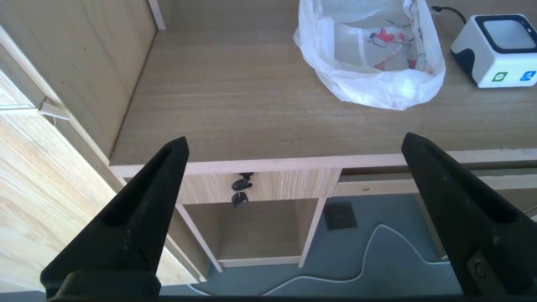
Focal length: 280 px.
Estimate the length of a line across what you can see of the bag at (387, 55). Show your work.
Actual span ~ 21.9 cm
Endpoints: (302, 55), (442, 55)
Apparent span = 442 - 302 = 140 px
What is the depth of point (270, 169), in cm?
37.6
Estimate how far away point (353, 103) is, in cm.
42.5
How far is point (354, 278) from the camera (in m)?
0.948
